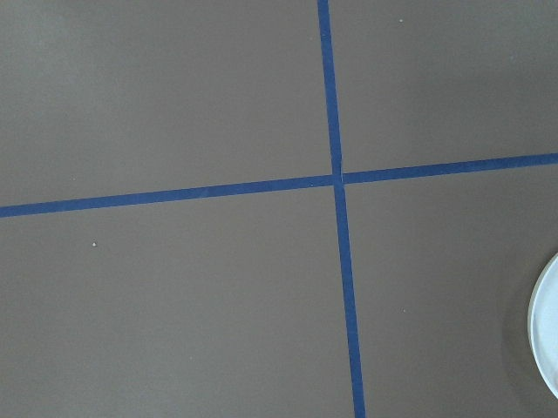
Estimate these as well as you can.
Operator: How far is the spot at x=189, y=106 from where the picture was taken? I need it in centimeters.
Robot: 38.0 cm
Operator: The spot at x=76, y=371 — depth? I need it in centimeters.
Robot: 38.7 cm
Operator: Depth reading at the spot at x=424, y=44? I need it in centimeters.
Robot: 36.9 cm
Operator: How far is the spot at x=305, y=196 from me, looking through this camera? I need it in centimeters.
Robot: 37.6 cm
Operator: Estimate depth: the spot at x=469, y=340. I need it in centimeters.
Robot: 37.1 cm
